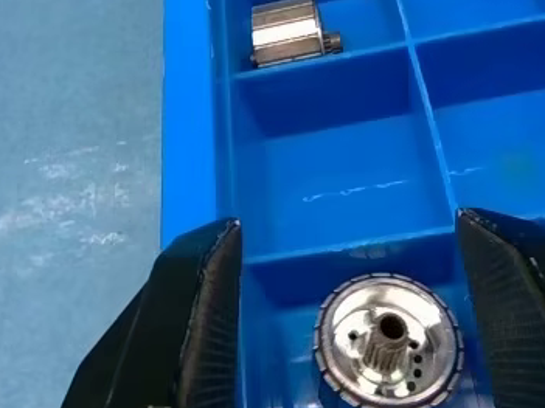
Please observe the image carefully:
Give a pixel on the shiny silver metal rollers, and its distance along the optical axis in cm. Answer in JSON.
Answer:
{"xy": [388, 345], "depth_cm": 13.9}

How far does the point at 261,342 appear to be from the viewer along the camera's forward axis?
0.161 meters

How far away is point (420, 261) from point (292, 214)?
48mm

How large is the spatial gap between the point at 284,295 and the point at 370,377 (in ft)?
0.110

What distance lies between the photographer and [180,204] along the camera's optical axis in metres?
0.135

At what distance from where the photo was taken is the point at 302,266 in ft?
0.494

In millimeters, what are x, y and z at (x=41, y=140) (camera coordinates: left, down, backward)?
(85, -24, -226)

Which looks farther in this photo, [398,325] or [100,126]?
[100,126]

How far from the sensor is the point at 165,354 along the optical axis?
7.1 cm

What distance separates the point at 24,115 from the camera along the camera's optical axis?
23.3 centimetres

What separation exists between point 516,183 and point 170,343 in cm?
13.3

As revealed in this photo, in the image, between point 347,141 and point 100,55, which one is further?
point 100,55

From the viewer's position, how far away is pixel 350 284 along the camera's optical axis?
0.146m

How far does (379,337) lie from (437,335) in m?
0.013

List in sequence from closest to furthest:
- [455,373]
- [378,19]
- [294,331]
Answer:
1. [455,373]
2. [294,331]
3. [378,19]

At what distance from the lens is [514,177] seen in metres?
0.175

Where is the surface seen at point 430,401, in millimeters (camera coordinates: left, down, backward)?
(-35, 43, -137)

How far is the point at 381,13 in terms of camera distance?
211mm
